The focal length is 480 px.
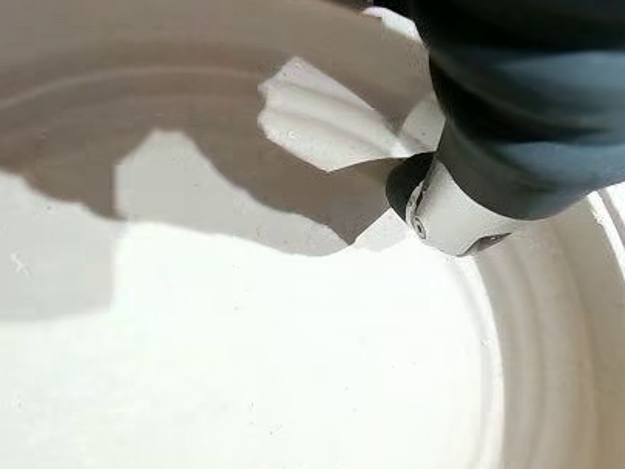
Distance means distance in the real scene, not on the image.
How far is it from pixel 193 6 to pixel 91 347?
0.091 metres

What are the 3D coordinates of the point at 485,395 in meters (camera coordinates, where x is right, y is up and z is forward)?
(0.053, -0.049, 0.147)

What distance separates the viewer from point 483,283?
14.8 cm

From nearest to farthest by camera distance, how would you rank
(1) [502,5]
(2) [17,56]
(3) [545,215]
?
(1) [502,5], (3) [545,215], (2) [17,56]

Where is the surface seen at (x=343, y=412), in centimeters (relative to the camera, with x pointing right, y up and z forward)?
(0.9, -4.9, 13.5)

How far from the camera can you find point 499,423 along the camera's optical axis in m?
0.146

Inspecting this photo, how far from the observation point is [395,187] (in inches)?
4.85

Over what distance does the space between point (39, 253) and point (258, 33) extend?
83 mm

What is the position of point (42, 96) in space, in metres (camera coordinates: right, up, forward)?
(-0.068, 0.035, 0.126)

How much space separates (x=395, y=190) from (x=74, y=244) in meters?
0.088

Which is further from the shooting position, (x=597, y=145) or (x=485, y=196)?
(x=485, y=196)

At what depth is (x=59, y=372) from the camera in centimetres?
13.3

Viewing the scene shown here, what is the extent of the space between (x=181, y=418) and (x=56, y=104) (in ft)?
0.293

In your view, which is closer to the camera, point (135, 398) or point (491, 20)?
point (491, 20)

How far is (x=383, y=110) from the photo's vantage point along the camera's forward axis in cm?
13.1

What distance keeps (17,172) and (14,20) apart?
42mm

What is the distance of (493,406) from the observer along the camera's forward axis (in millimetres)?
147

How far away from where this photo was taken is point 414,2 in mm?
63

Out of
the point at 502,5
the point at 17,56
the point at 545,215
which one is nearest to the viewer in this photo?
the point at 502,5

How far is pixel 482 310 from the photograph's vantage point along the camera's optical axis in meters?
0.148

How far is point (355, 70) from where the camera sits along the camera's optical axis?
0.122m

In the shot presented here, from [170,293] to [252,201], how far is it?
34 mm
